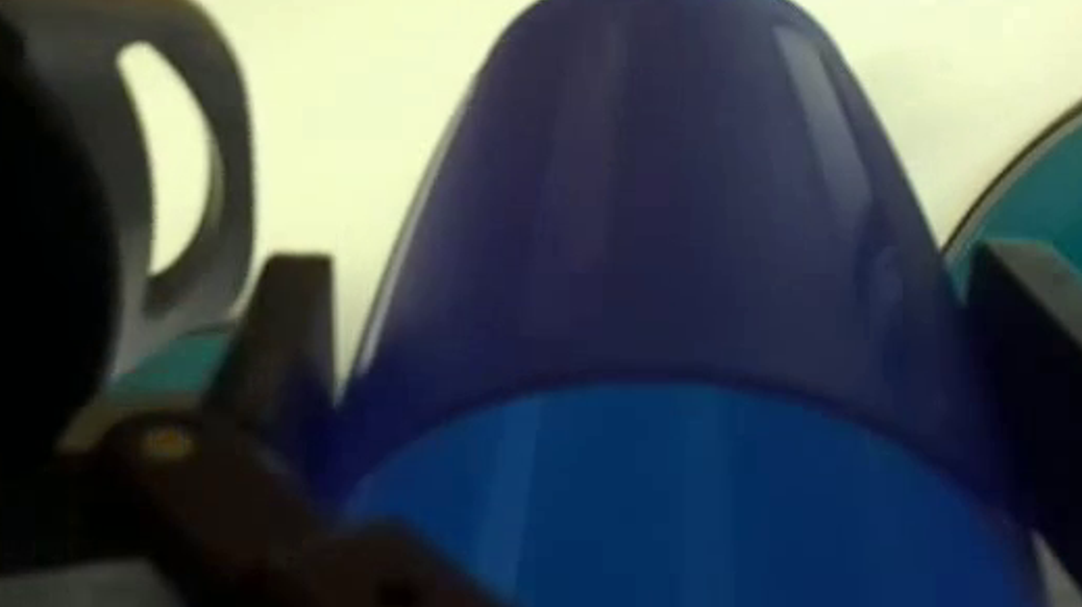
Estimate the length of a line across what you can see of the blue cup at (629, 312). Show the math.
Real size ≈ 5.7 cm
Endpoints: (374, 320), (955, 304)
Apparent size = sqrt((955 - 374)^2 + (320 - 304)^2) = 581 px
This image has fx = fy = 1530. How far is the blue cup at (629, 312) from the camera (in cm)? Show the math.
Distance from the camera = focal length * real size / apparent size = 1530 * 5.7 / 581 = 15.0 cm
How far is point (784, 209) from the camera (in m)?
0.151
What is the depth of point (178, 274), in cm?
16.9
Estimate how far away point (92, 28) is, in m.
0.142
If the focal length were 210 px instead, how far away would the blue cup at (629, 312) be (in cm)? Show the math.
Distance from the camera = focal length * real size / apparent size = 210 * 5.7 / 581 = 2.1 cm
